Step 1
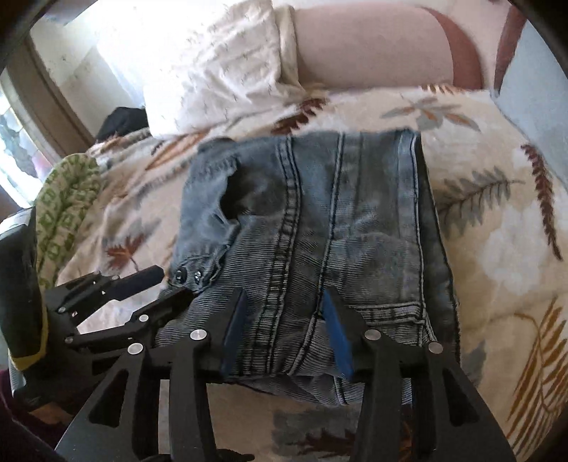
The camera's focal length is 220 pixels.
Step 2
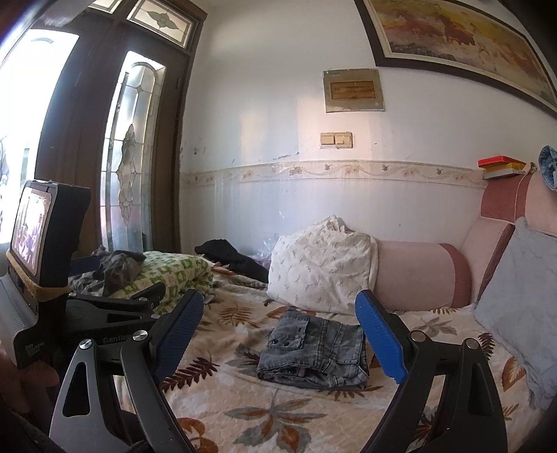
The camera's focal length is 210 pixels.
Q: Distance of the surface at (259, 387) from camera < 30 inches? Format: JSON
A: {"answer": true}
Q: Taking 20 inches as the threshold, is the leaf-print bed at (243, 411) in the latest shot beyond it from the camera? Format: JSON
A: {"answer": false}
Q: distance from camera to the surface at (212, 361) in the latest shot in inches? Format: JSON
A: {"answer_in": 16.0}
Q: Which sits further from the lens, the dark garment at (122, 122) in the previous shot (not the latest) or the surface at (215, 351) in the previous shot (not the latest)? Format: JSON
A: {"answer": "dark garment at (122, 122) in the previous shot (not the latest)"}
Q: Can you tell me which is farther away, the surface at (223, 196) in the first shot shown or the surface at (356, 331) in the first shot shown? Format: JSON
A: {"answer": "surface at (223, 196) in the first shot shown"}
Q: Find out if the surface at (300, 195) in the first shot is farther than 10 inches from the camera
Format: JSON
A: {"answer": false}
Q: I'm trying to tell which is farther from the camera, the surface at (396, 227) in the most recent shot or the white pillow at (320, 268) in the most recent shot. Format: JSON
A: {"answer": "surface at (396, 227) in the most recent shot"}
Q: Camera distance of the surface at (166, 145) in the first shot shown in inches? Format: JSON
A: {"answer_in": 17.2}
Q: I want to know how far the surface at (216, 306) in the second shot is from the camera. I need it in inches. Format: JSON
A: {"answer_in": 27.0}
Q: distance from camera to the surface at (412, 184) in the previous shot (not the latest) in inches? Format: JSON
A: {"answer_in": 5.4}
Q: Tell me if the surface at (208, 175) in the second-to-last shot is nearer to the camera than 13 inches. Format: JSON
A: {"answer": true}
